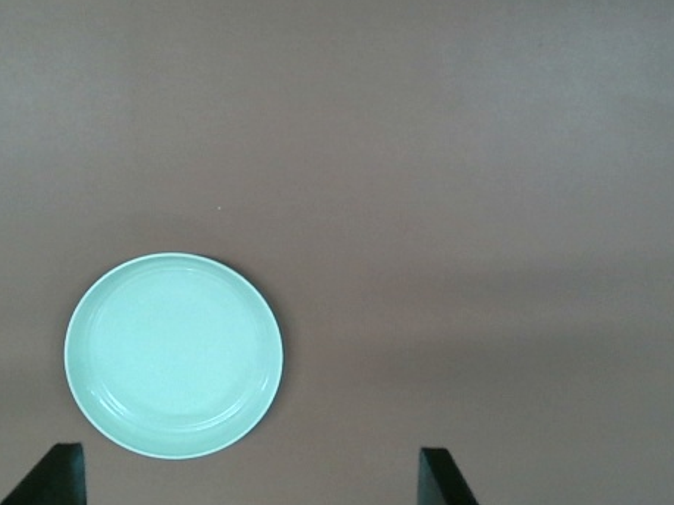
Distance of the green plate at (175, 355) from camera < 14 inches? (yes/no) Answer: no
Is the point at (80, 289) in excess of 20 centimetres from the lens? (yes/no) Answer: yes
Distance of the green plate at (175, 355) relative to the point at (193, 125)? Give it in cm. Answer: 21.7 centimetres
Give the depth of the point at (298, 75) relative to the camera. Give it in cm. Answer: 51.1 centimetres
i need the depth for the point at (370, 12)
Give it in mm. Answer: 510 millimetres
